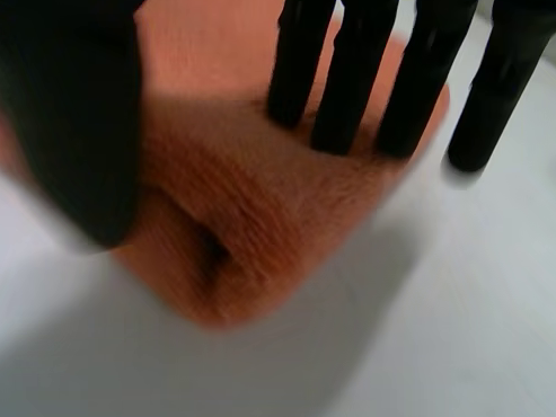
depth from camera for the surface at (467, 274)
(Unit: centimetres) A rough figure will do. Leave out the unit.
19
Depth reading at the surface at (546, 150)? (Unit: centimetres) A rough figure will do. Leave out the unit.
33
If I'm looking through this camera, how far away is the surface at (342, 374)? (Unit: centimetres) A rough figure will do. Leave out the unit.
13
